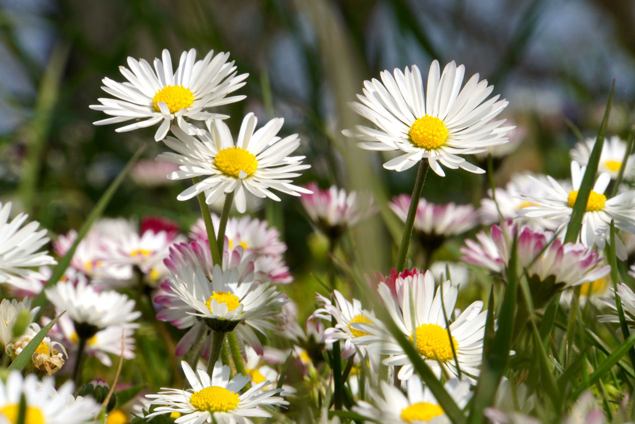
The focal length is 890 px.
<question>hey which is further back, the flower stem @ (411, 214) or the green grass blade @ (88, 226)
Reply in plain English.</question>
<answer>Between the flower stem @ (411, 214) and the green grass blade @ (88, 226), the object deeper in the scene is the green grass blade.</answer>
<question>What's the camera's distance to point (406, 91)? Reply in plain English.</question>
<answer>The camera is separated from point (406, 91) by 13.7 cm.</answer>
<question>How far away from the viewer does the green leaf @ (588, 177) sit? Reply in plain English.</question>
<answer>The depth of the green leaf @ (588, 177) is 12.5 cm.</answer>
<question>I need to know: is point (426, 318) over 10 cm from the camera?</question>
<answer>yes</answer>
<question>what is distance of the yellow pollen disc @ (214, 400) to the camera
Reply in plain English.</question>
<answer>The distance between the lens and the yellow pollen disc @ (214, 400) is 12.1 cm.</answer>
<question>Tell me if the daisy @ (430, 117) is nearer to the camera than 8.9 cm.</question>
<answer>no</answer>
